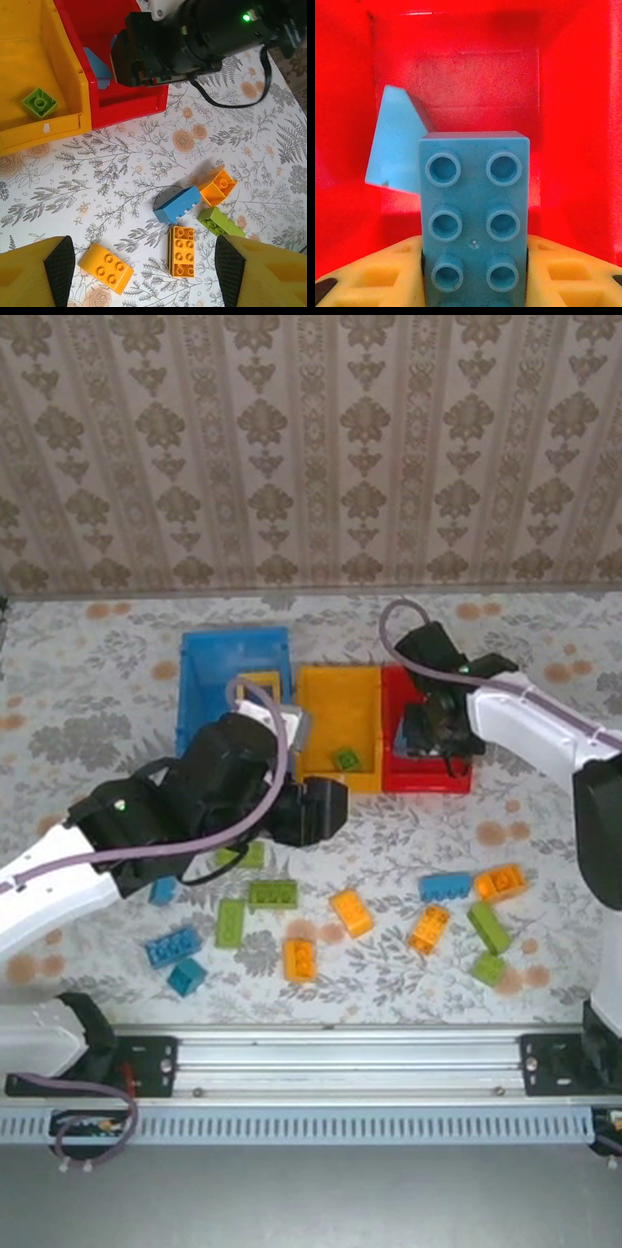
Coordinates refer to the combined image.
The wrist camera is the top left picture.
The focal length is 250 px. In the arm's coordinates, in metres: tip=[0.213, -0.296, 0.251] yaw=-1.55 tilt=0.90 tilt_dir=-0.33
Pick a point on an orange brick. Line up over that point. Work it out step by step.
Orange brick: at (105, 268)
Going straight down, the gripper lands at: (64, 253)
Gap right in the image ≈ 0.046 m
Gap up in the image ≈ -0.017 m
Image right, in the arm's axes = (cos(yaw), sin(yaw)) = (cos(-1.55), sin(-1.55)) = (0.021, -1.000)
Image up, in the arm's axes = (-sin(yaw), cos(yaw)) = (1.000, 0.021)
Move = gap right × image right + gap up × image up = 0.046 × (0.021, -1.000) + (-0.017) × (1.000, 0.021) = (-0.016, -0.046) m
Target = tip + move = (0.213, -0.296) + (-0.016, -0.046) = (0.197, -0.342) m
Distance to move = √((-0.016)² + (-0.046)²) = 0.049 m
Lined up before moving (within 0.02 m)? 0.049 ≥ 0.02, so no
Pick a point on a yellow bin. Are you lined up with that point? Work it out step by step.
Yellow bin: at (2, 58)
Going straight down, the gripper lands at: (64, 253)
Gap right in the image ≈ -0.106 m
Gap up in the image ≈ 0.245 m
Image right, in the arm's axes = (cos(yaw), sin(yaw)) = (cos(-1.55), sin(-1.55)) = (0.021, -1.000)
Image up, in the arm's axes = (-sin(yaw), cos(yaw)) = (1.000, 0.021)
Move = gap right × image right + gap up × image up = -0.106 × (0.021, -1.000) + 0.245 × (1.000, 0.021) = (0.243, 0.111) m
Target = tip + move = (0.213, -0.296) + (0.243, 0.111) = (0.456, -0.185) m
Distance to move = √(0.243² + 0.111²) = 0.267 m
Lined up (within 0.02 m)? 0.267 ≥ 0.02, so no
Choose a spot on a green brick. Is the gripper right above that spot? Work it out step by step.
Green brick: at (39, 102)
Going straight down, the gripper lands at: (64, 253)
Gap right in the image ≈ -0.050 m
Gap up in the image ≈ 0.180 m
Image right, in the arm's axes = (cos(yaw), sin(yaw)) = (cos(-1.55), sin(-1.55)) = (0.021, -1.000)
Image up, in the arm's axes = (-sin(yaw), cos(yaw)) = (1.000, 0.021)
Move = gap right × image right + gap up × image up = -0.050 × (0.021, -1.000) + 0.180 × (1.000, 0.021) = (0.179, 0.054) m
Target = tip + move = (0.213, -0.296) + (0.179, 0.054) = (0.392, -0.242) m
Distance to move = √(0.179² + 0.054²) = 0.187 m
Lined up (within 0.02 m)? 0.187 ≥ 0.02, so no
